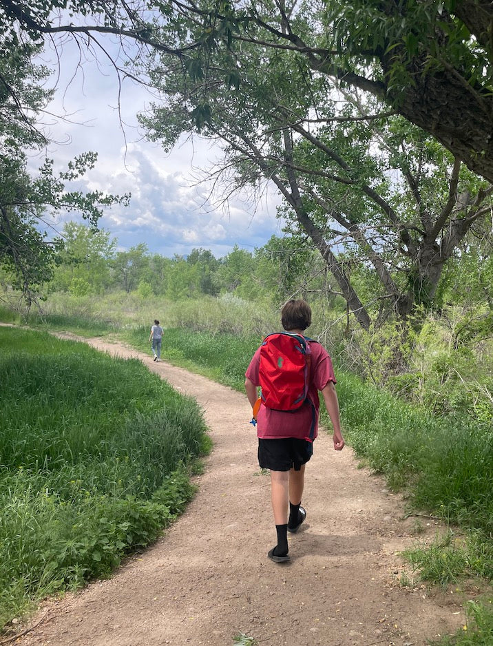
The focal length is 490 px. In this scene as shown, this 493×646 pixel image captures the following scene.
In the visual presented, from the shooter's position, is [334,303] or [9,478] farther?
[334,303]

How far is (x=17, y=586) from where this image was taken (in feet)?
10.6

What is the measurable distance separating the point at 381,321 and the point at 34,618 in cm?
891

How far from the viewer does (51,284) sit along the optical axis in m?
46.5

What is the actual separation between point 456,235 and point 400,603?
28.8ft

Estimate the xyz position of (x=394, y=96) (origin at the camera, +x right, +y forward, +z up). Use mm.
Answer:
(1008, 3350, 1541)

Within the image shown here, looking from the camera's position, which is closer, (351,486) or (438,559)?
(438,559)

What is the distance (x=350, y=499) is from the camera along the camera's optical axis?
4.82 meters

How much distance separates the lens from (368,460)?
573cm

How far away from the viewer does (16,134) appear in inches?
425

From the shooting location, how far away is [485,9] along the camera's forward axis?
283 cm

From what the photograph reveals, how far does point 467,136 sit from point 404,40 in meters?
0.71

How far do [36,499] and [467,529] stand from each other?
355 cm

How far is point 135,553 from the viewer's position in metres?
4.09

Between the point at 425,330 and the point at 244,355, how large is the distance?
6.55m

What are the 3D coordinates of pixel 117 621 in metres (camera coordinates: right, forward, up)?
(-0.79, 3.02, -1.83)

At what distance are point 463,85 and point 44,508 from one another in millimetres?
4504

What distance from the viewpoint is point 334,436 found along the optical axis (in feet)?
12.0

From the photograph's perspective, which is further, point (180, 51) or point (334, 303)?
point (334, 303)

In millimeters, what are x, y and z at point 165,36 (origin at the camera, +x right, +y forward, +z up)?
(-1082, 6594, 3835)

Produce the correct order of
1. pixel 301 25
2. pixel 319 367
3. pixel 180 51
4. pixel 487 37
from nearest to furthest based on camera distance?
1. pixel 487 37
2. pixel 319 367
3. pixel 180 51
4. pixel 301 25

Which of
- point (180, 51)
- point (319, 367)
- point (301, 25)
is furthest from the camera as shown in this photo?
point (301, 25)

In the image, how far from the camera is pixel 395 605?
297 centimetres
